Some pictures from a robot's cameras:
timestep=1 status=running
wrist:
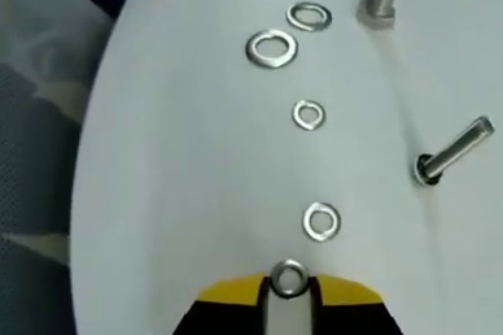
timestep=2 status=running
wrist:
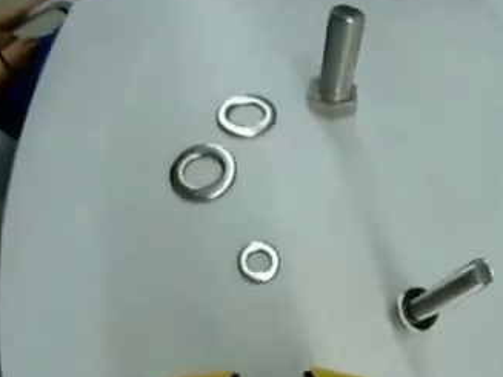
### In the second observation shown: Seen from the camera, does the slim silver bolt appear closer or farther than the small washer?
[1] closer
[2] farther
1

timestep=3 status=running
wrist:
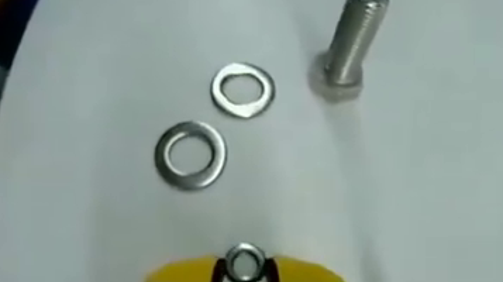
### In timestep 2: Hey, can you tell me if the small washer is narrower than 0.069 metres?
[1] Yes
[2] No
1

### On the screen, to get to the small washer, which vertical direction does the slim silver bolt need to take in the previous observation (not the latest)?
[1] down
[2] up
2

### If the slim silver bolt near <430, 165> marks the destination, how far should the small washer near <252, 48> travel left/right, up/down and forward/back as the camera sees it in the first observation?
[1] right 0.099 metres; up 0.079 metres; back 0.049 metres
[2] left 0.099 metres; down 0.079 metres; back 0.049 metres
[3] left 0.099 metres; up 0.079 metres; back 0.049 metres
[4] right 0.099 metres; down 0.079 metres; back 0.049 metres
4

